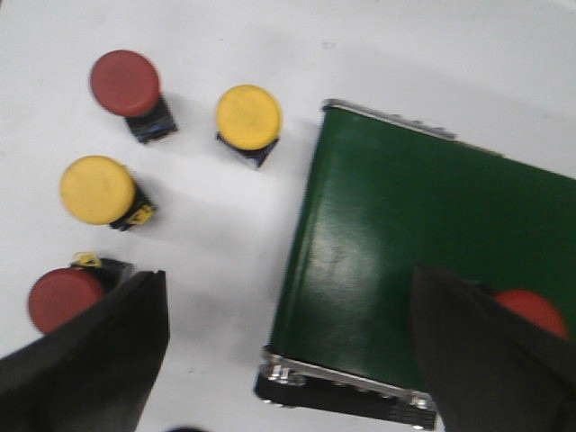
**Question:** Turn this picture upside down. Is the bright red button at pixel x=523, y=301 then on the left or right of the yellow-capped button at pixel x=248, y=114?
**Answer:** left

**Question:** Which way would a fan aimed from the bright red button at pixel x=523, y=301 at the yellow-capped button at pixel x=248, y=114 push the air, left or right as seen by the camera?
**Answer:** left

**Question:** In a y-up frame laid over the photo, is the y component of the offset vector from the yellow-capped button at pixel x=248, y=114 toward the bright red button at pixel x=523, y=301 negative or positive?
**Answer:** negative

